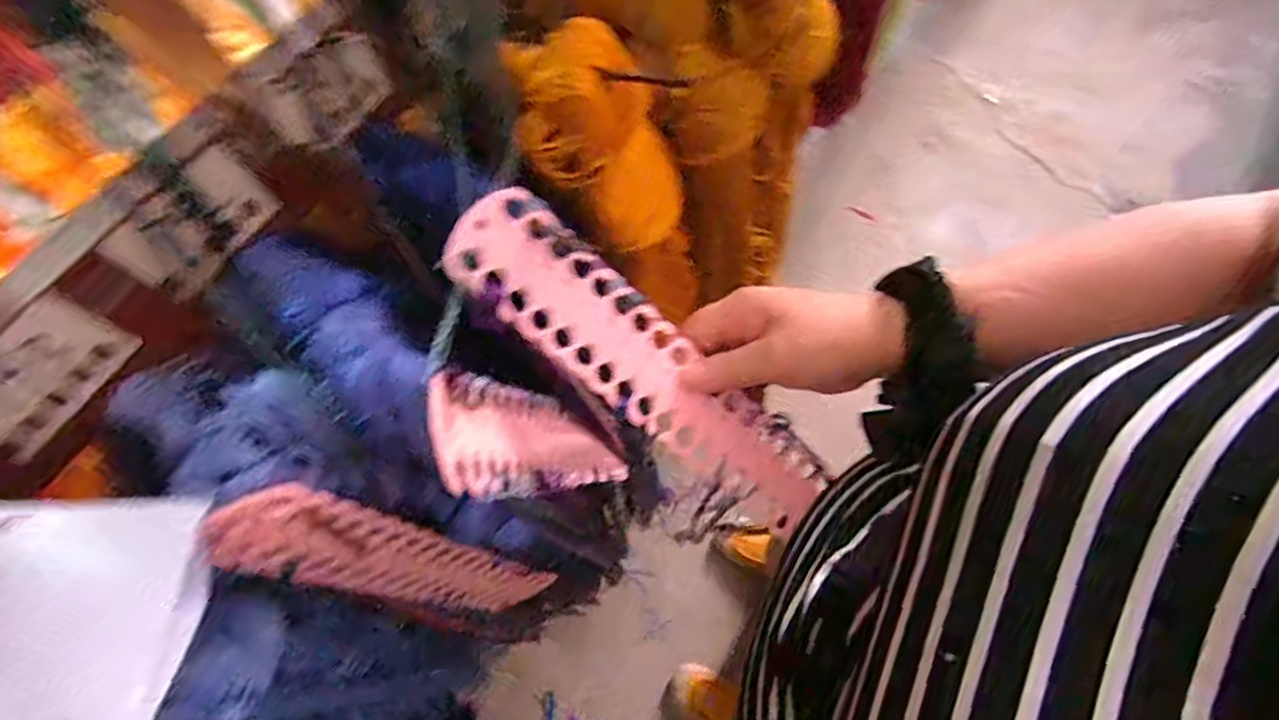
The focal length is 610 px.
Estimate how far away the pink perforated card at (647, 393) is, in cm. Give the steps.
Edge pixels: (453, 226), (792, 531)
Actual size ≈ 26.6 cm
Size in pixels = √((792 - 453)² + (531 - 226)²) = 456 px
Distance from the camera = focal length · actual size / size in pixels = 610 · 26.6 / 456 = 35.6 cm
